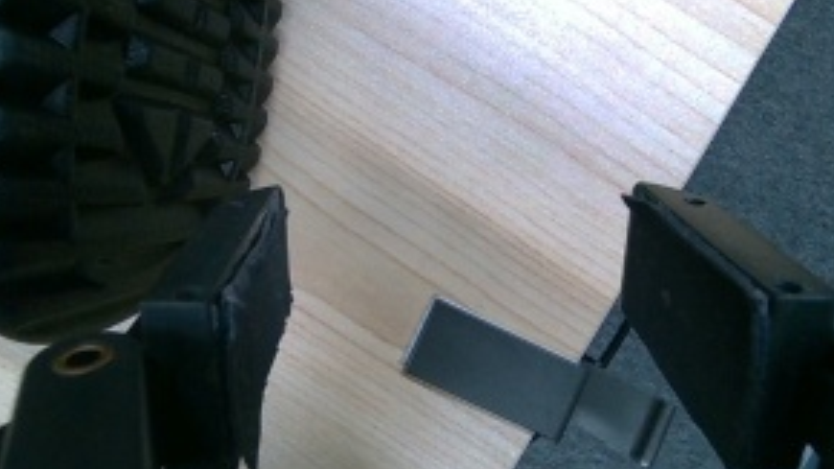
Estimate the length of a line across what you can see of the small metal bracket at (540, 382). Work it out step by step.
Physical size ≈ 1.9 cm
Opposite edges: (522, 424), (552, 355)
Apparent size = √((552 - 522)² + (424 - 355)²) = 75 px
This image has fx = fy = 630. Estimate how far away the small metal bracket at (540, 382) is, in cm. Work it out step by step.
Depth = focal length · physical size / apparent size = 630 · 1.9 / 75 = 16.0 cm
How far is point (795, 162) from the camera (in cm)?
81.3
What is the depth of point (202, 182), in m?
0.132
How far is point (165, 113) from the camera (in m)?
0.112
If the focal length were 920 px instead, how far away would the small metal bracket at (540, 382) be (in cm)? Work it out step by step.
Depth = focal length · physical size / apparent size = 920 · 1.9 / 75 = 23.3 cm
